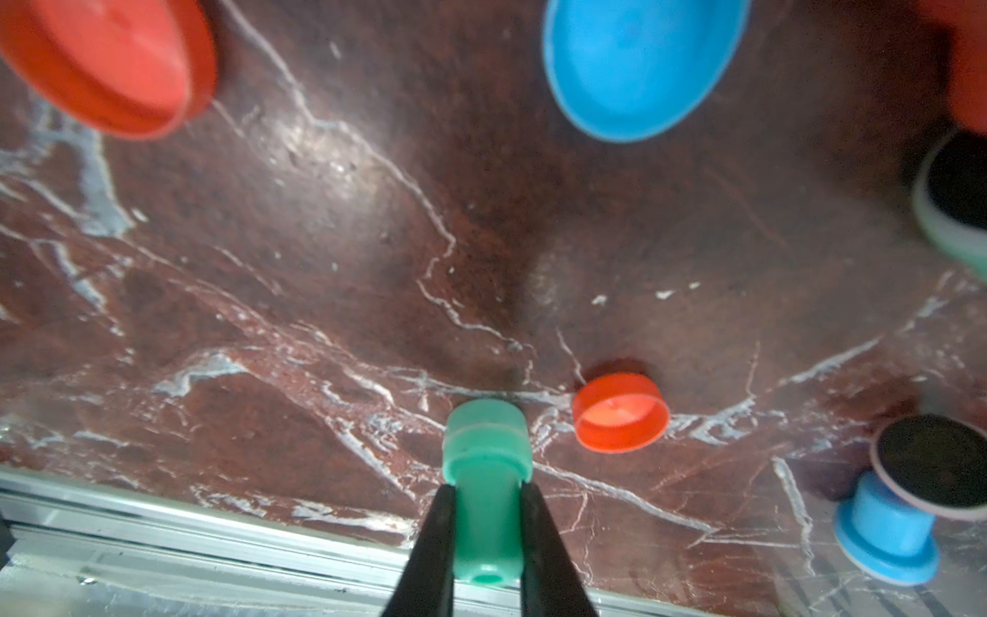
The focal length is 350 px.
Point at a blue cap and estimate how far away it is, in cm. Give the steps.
Position in the image: (644, 64)
Endpoints: (545, 71), (724, 71)
Apparent size = 724 - 545 = 179 px
Actual size ≈ 2.6 cm
Distance from the camera = focal length × actual size / apparent size = 350 × 2.6 / 179 = 5.1 cm
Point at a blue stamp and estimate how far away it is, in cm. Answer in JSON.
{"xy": [886, 528], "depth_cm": 12.3}
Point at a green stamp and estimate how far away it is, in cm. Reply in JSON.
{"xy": [487, 480], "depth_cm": 8.7}
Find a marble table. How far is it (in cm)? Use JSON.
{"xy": [320, 267], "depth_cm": 7.8}
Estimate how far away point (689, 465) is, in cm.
12.8
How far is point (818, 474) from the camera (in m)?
0.133
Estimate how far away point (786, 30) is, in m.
0.054
